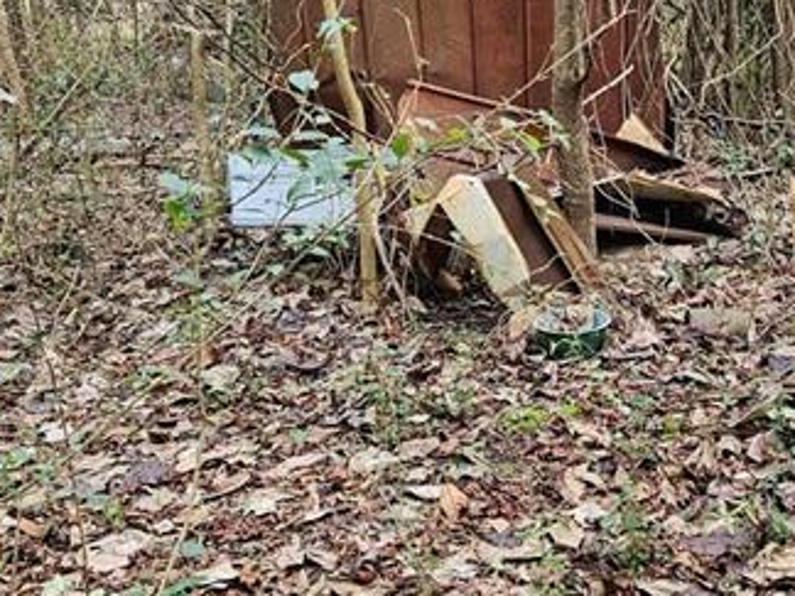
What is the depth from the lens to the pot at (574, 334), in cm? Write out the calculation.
Edge pixels: (528, 335), (611, 325)
True size across the view ~ 28.1 cm
Apparent size = sqrt((611 - 528)**2 + (335 - 325)**2) = 84 px
Focal length ~ 1250 px
Distance from the camera = focal length * true size / apparent size = 1250 * 28.1 / 84 = 418.2 cm
